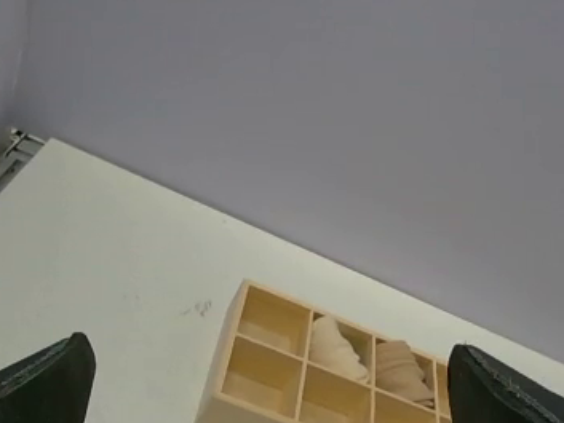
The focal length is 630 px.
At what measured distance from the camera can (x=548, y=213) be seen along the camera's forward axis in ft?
2.431

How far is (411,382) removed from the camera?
630 mm

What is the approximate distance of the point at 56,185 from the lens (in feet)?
2.373

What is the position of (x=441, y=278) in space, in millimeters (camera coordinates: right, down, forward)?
(211, 89, 817)

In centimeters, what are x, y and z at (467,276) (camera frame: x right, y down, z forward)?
(24.3, 8.6, 81.0)

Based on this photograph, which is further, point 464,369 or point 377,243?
point 377,243

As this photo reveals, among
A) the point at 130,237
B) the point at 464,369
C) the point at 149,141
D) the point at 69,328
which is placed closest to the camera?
the point at 464,369

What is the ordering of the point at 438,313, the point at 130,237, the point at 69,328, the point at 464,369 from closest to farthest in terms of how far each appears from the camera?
the point at 464,369, the point at 69,328, the point at 130,237, the point at 438,313

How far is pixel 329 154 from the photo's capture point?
0.744 metres

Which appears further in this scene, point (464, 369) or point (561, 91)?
point (561, 91)

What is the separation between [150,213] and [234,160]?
0.387 ft

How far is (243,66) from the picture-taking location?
702mm

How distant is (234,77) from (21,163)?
275 millimetres

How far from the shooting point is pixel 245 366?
0.598m

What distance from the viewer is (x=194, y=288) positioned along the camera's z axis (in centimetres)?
68.7

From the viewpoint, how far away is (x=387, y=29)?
65.7cm

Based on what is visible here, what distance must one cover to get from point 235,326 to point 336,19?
0.327 m

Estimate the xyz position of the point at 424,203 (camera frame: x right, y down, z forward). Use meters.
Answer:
(0.172, -0.009, 0.760)

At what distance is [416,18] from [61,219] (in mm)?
427

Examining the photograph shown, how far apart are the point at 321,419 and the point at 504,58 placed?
411 millimetres

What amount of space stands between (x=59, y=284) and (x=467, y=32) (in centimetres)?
47.9

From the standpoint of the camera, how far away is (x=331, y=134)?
730mm

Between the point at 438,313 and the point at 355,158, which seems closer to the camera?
the point at 355,158
